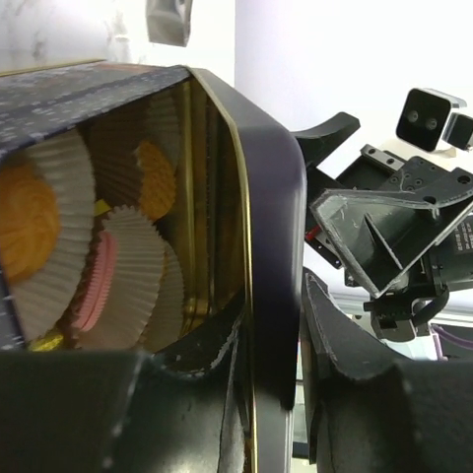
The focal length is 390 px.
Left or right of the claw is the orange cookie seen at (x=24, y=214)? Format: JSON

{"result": "left"}

